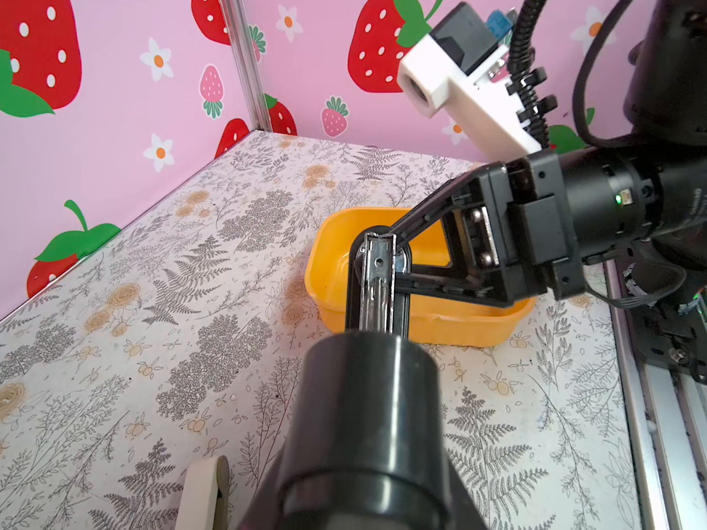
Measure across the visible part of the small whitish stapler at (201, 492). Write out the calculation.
True size ≈ 3.7 cm
Opposite edges: (182, 492), (228, 492)
Apparent size = 228 - 182 = 46 px
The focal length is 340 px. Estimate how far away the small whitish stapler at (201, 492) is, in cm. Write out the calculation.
Depth = focal length × true size / apparent size = 340 × 3.7 / 46 = 27.3 cm
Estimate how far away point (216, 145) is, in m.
0.76
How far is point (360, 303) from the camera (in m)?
0.17
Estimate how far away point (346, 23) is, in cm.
65.3
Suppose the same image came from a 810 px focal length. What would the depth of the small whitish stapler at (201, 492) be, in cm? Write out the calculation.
Depth = focal length × true size / apparent size = 810 × 3.7 / 46 = 65.2 cm
